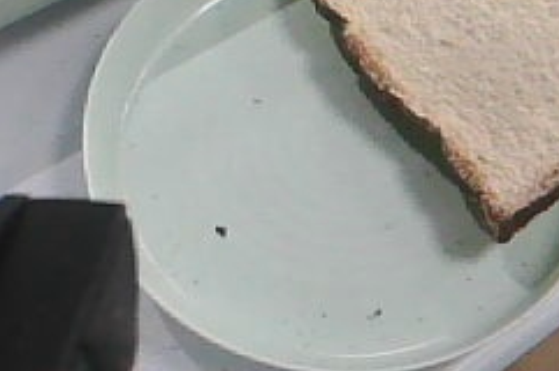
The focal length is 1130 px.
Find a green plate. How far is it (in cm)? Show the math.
Pixel: (311, 244)
Edge pixels: (130, 14), (495, 330)
Apparent size = √((495 - 130)² + (330 - 14)²) = 483 px
Actual size ≈ 17.4 cm
Depth = focal length · actual size / apparent size = 1130 · 17.4 / 483 = 40.7 cm
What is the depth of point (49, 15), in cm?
44.6
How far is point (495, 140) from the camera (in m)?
0.390
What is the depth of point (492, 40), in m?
0.411
